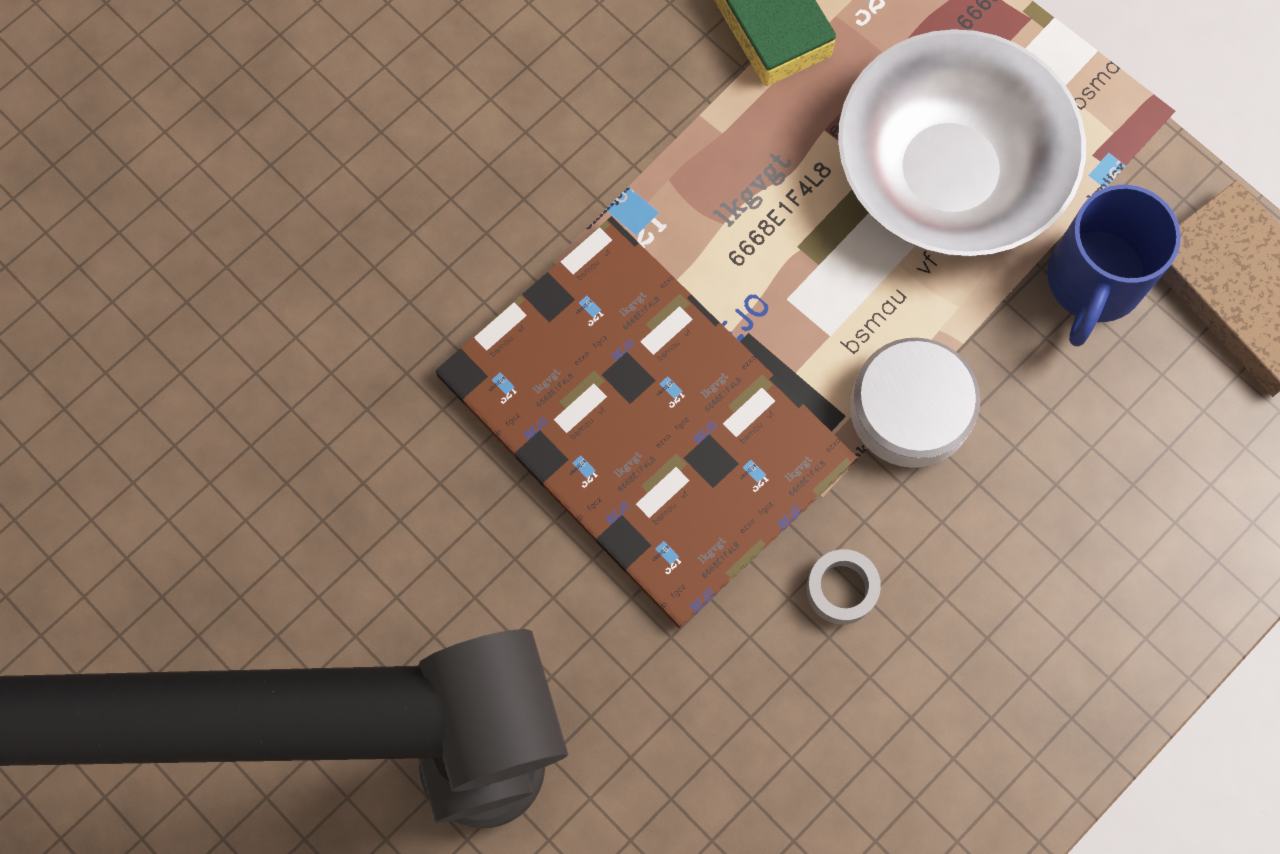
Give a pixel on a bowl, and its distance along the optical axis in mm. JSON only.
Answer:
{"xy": [962, 142], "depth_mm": 1191}

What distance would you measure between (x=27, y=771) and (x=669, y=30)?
68.6 centimetres

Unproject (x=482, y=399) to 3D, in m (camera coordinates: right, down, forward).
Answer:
(-0.108, -0.019, 1.129)

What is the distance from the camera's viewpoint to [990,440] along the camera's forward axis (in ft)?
3.726

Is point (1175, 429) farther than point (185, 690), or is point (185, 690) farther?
point (1175, 429)

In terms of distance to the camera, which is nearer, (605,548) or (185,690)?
(185,690)

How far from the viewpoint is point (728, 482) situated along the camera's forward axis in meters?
1.112

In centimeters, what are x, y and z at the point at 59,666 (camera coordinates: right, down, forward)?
(-38.7, 16.0, 109.7)

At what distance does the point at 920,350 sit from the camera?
111.6cm

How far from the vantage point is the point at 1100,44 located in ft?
6.998

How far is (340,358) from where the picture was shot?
1155 millimetres

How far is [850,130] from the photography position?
1.163 m

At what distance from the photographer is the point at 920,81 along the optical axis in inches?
46.83

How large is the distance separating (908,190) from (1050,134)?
10.7 cm

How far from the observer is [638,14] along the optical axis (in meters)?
1.227

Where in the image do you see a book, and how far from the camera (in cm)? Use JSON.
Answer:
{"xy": [646, 420], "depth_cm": 112.4}

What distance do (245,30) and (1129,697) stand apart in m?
0.790

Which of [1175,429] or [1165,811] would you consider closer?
[1175,429]

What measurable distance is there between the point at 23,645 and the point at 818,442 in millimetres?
551
